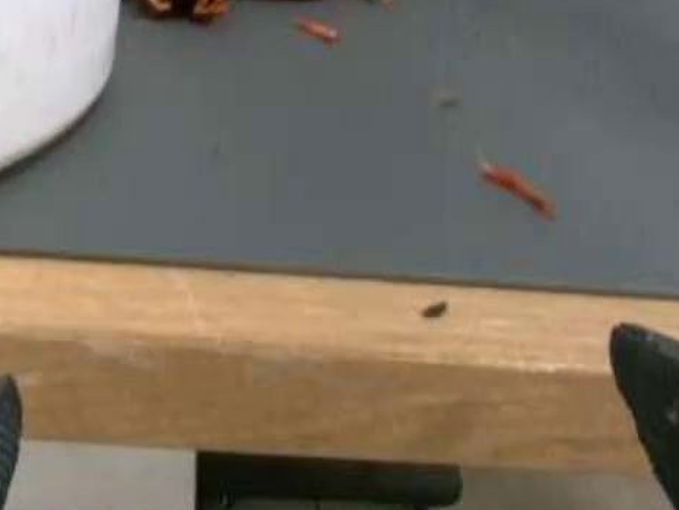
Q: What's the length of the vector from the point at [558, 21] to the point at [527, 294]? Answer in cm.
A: Around 22 cm
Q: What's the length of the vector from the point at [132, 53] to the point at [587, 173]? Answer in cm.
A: Around 16 cm
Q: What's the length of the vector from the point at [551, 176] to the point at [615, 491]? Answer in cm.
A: Around 125 cm
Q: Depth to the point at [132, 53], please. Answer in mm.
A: Around 254 mm
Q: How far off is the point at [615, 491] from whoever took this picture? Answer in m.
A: Around 1.34 m
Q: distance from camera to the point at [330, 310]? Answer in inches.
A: Around 6 in
